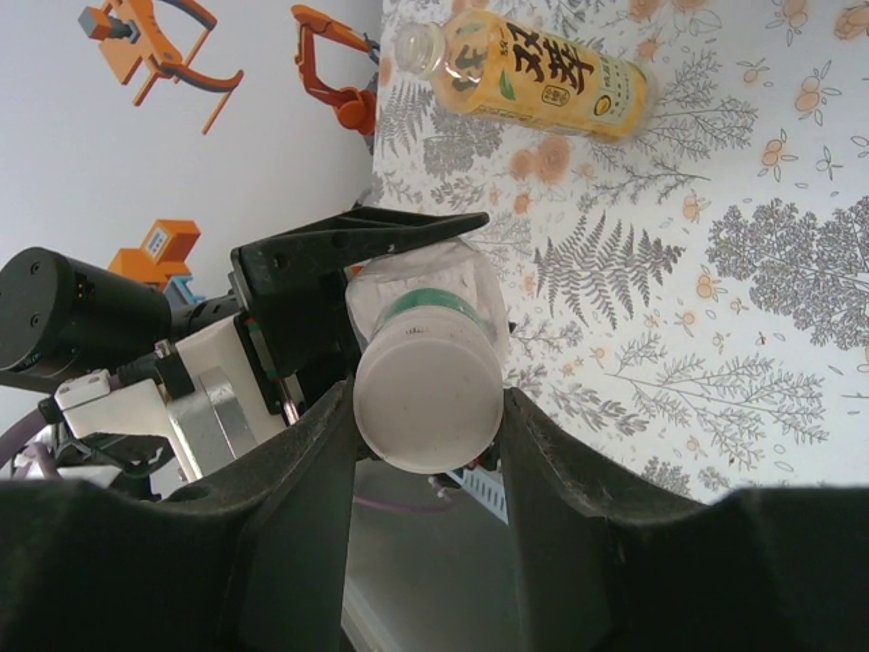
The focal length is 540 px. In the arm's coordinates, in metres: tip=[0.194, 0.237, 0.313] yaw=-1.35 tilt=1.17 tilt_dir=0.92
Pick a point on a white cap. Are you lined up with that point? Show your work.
White cap: pixel (425, 408)
Going straight down, the gripper lands at: (857, 335)
Gap right in the picture ≈ 0.013 m, after correcting for the viewing angle (in raw pixels, the point is left of the landing spot)
Gap up in the picture ≈ -0.001 m
Picture right, in the arm's axes = (cos(yaw), sin(yaw)) = (cos(-1.35), sin(-1.35)) = (0.219, -0.976)
Picture up, in the arm's axes = (-sin(yaw), cos(yaw)) = (0.976, 0.219)
Move = gap right * picture right + gap up * picture up = 0.013 * (0.219, -0.976) + (-0.001) * (0.976, 0.219) = (0.002, -0.013) m
New position = tip + move = (0.194, 0.237) + (0.002, -0.013) = (0.196, 0.224) m
Distance to move = sqrt(0.002^2 + (-0.013)^2) = 0.013 m
Lined up (within 0.02 m)? 0.013 < 0.02, so yes
